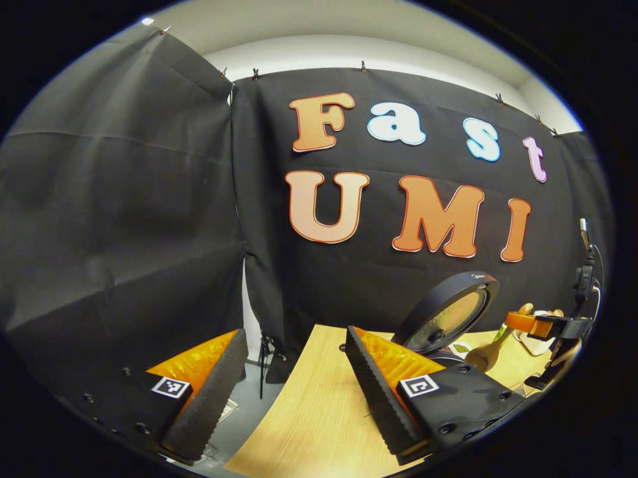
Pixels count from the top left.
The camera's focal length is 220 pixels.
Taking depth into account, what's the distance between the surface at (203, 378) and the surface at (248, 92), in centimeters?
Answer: roughly 122.7 cm
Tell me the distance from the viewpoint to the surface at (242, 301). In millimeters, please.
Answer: roughly 950 mm
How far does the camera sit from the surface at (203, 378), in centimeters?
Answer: roughly 7.1 cm
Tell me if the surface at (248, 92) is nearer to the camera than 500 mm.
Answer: no
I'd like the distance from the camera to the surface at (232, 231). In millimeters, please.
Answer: roughly 854 mm
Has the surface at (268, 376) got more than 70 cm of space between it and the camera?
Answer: yes
